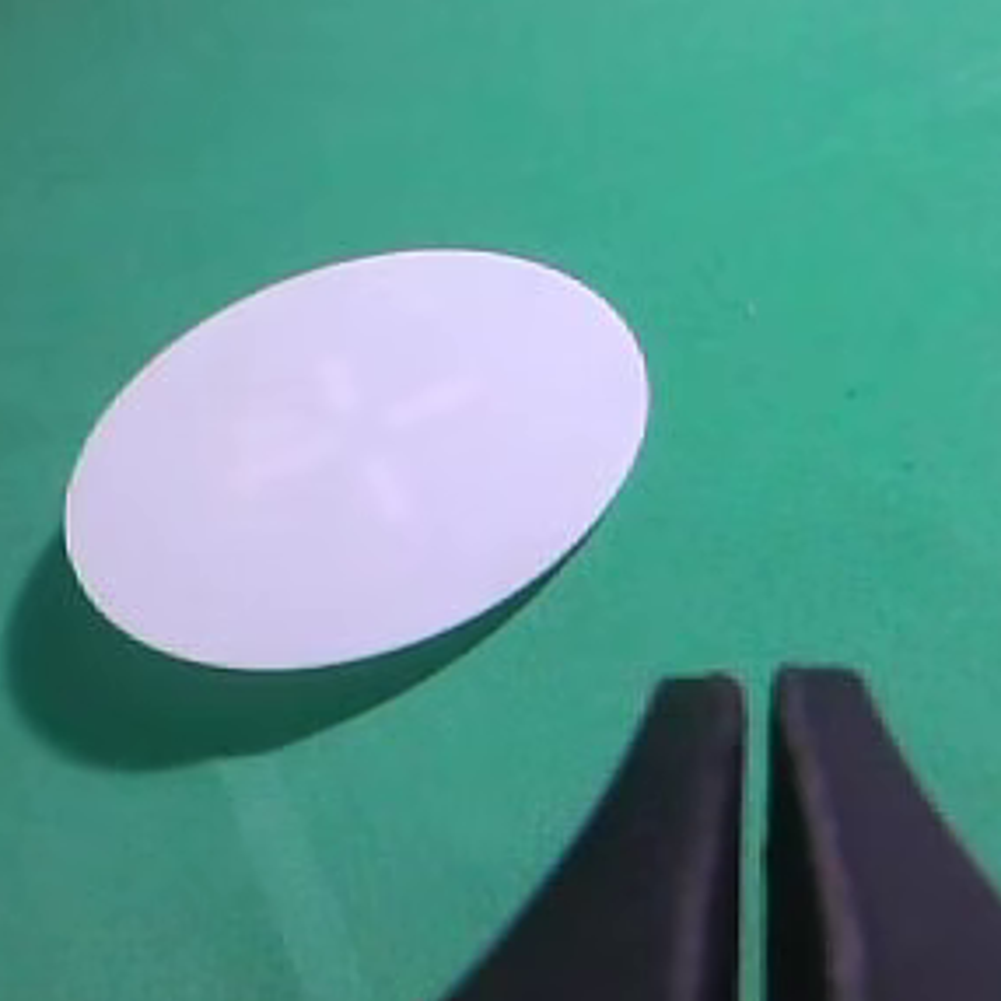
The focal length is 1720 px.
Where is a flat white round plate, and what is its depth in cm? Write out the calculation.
Location: (355, 456)
Edge pixels: (67, 556), (645, 364)
Size in the image = sqrt((645 - 67)^2 + (556 - 364)^2) = 609 px
True size: about 11.6 cm
Distance = focal length * true size / size in the image = 1720 * 11.6 / 609 = 32.8 cm
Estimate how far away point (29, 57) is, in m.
0.548
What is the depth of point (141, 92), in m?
0.507
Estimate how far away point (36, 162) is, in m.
0.491
